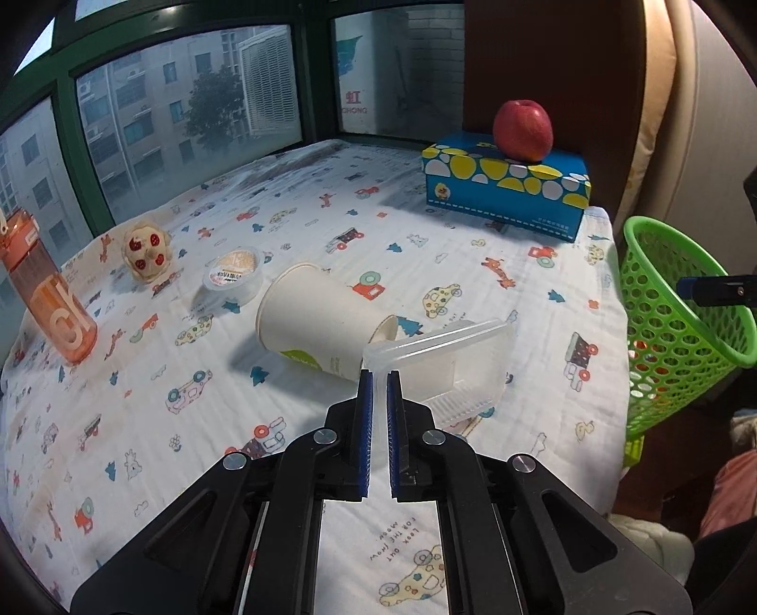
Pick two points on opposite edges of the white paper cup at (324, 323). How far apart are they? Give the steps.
Real size: about 6.2 cm
Opposite edges: (300, 362), (348, 287)
Apparent size = sqrt((348 - 300)^2 + (362 - 287)^2) = 89 px
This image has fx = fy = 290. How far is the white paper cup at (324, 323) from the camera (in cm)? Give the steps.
Depth = focal length * real size / apparent size = 290 * 6.2 / 89 = 20.2 cm
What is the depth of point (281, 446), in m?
0.17
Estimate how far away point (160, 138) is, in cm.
39.0
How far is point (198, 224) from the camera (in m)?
0.43
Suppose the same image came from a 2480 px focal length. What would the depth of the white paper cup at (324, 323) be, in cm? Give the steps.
Depth = focal length * real size / apparent size = 2480 * 6.2 / 89 = 172.8 cm
